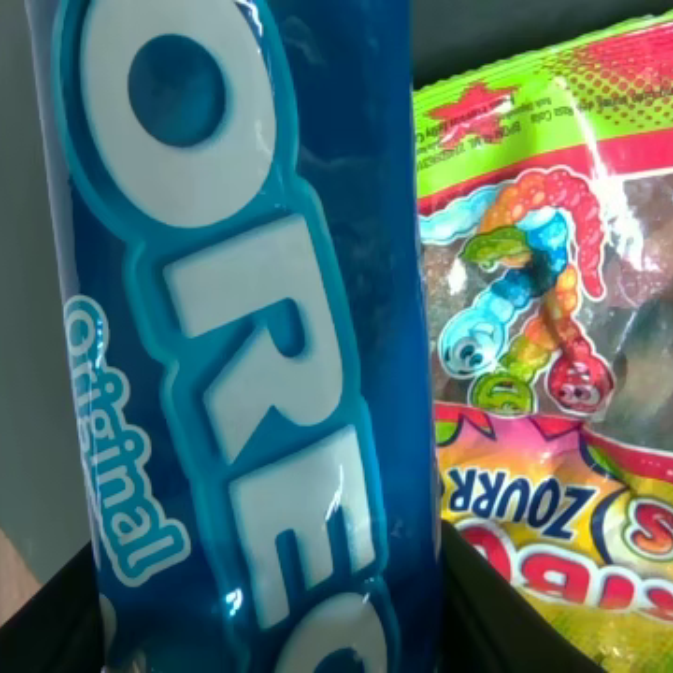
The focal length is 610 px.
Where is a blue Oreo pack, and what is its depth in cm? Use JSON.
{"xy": [227, 105], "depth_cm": 6.1}
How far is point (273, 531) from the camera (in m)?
0.063
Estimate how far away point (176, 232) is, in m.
0.061
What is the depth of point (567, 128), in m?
0.134
